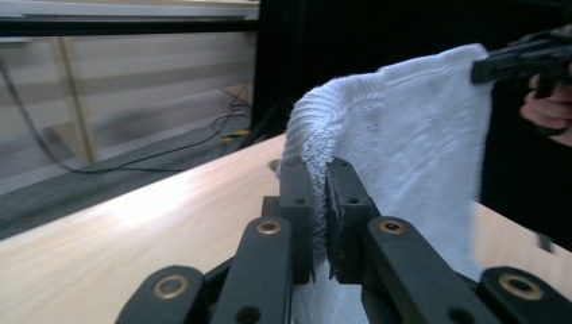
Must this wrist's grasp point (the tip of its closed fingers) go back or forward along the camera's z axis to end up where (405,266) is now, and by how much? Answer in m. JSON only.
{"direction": "back", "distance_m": 0.058}

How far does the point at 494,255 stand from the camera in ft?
1.550

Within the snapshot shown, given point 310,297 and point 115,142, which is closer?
point 310,297

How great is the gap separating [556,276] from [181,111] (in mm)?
1893

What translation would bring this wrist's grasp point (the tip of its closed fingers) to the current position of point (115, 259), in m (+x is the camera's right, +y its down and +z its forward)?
(-0.218, 0.111, 0.241)

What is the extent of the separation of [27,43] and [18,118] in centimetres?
29.2

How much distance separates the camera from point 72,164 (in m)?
1.397

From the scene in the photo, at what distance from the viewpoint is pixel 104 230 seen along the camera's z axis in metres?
0.385

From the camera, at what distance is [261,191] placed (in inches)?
19.80

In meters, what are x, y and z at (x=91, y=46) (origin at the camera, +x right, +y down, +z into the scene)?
(-0.821, -0.487, 1.221)

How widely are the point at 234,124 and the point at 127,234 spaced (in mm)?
1706

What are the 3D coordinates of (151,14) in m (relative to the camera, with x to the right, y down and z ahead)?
(-0.542, -0.597, 1.172)

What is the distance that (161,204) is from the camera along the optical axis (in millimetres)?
438

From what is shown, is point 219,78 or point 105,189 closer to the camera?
point 105,189

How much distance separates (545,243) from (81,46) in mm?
1592

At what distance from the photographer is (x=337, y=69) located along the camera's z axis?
1.317 meters

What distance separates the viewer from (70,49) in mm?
1167

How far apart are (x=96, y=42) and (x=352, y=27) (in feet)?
3.536

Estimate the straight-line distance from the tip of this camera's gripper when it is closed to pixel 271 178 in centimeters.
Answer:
42.2

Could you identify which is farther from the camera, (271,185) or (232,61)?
(232,61)

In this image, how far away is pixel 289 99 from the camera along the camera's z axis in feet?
5.044

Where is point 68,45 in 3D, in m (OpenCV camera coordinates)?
(-0.865, -0.464, 1.152)

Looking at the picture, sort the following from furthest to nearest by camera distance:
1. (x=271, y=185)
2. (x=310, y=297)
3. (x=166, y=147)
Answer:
(x=166, y=147), (x=271, y=185), (x=310, y=297)

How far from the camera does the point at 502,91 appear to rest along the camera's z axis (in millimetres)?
891

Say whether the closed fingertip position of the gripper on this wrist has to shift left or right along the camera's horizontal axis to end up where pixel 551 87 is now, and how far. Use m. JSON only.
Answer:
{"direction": "right", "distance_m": 0.254}

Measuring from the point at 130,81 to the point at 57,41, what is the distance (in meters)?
0.338

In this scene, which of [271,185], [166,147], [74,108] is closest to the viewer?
[271,185]
